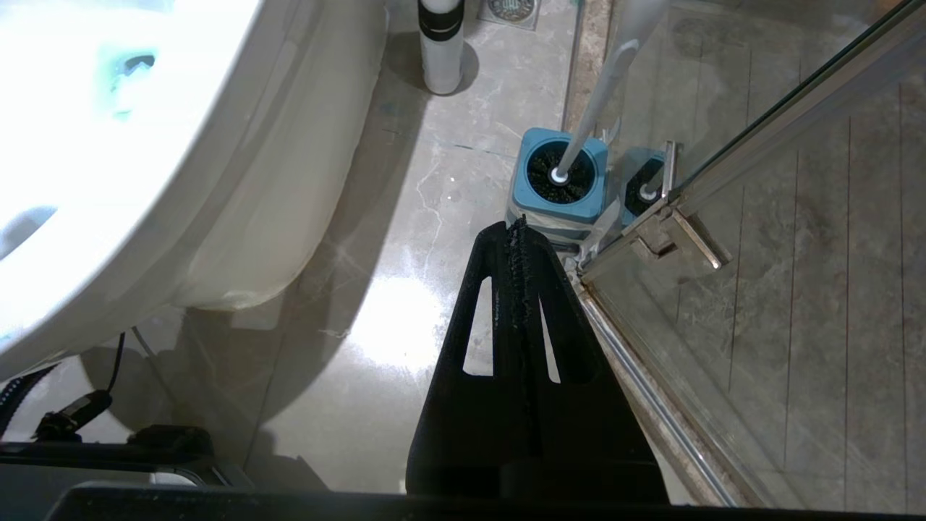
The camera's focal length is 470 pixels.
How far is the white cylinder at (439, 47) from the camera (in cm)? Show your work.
Real span ≈ 5.7 cm
Endpoints: (421, 47), (462, 47)
Span in the image = 462 - 421 = 41 px
Depth = focal length × real span / span in the image = 470 × 5.7 / 41 = 65.3 cm
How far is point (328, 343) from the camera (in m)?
0.647
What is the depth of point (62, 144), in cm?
44.2
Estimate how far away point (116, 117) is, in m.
0.467
